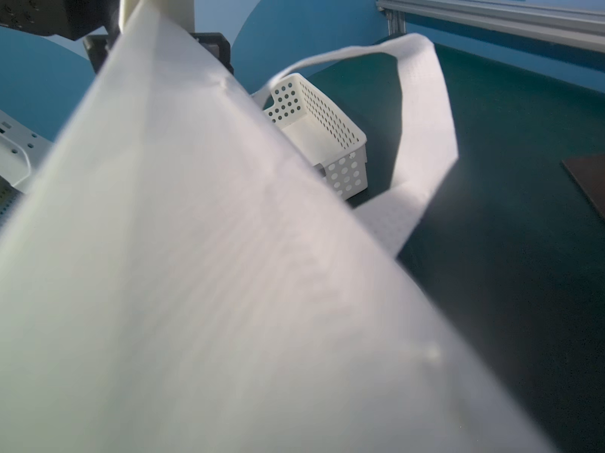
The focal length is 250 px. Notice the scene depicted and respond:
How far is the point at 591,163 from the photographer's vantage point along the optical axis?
0.278m

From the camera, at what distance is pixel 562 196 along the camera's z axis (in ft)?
0.880

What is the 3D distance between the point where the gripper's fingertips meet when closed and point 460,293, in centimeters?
21.2

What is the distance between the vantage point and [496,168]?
0.318m

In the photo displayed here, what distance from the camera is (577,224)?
0.247m

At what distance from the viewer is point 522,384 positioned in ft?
0.641

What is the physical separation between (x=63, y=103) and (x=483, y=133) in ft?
2.828

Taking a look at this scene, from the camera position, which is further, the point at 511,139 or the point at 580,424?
the point at 511,139

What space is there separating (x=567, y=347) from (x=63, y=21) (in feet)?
1.556

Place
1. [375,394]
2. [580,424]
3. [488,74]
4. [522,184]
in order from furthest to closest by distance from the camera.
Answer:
[488,74] → [522,184] → [580,424] → [375,394]

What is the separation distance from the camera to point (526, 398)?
190mm

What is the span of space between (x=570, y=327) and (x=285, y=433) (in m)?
0.278

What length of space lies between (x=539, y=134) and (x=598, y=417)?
0.309 metres

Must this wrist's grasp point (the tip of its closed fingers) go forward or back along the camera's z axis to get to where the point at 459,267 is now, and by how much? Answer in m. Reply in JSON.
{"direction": "forward", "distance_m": 0.166}

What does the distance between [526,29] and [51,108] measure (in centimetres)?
94.4

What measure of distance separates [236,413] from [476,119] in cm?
47.6

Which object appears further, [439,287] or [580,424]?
[439,287]

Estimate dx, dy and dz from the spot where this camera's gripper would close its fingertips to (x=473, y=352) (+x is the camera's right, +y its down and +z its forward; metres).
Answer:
(0.139, 0.055, 0.121)

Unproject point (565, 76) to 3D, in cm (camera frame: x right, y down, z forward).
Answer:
(41.0, -21.7, 36.5)

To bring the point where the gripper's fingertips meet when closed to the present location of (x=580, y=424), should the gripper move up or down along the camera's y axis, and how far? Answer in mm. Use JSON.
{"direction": "down", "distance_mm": 82}

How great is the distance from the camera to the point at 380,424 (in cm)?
6.3

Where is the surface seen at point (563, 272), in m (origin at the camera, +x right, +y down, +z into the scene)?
(0.245, 0.040, 0.228)

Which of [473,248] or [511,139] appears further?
[511,139]

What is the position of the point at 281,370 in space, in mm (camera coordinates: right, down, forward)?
(-5, 35, 69)

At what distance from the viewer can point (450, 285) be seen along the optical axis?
25.5 cm

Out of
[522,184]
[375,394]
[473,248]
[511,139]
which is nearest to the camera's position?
[375,394]

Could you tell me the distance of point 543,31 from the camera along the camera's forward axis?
33.9cm
